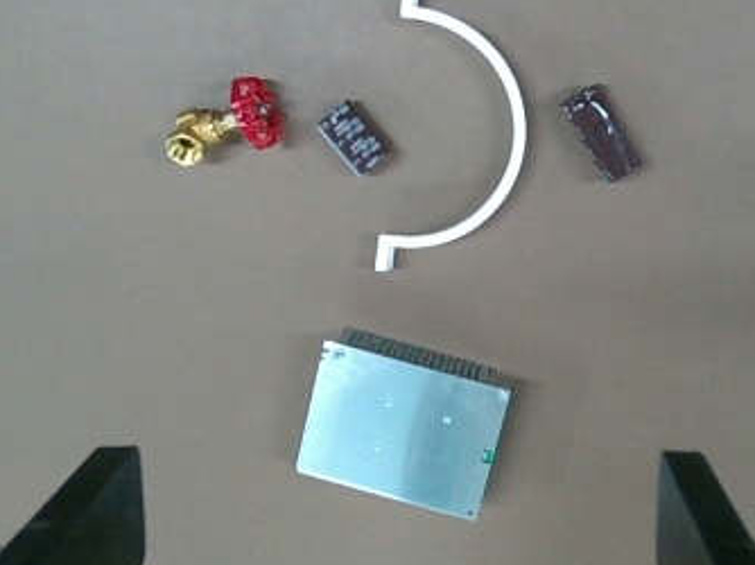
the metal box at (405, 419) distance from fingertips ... 444 millimetres
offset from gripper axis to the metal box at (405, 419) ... left 24 millimetres, down 146 millimetres
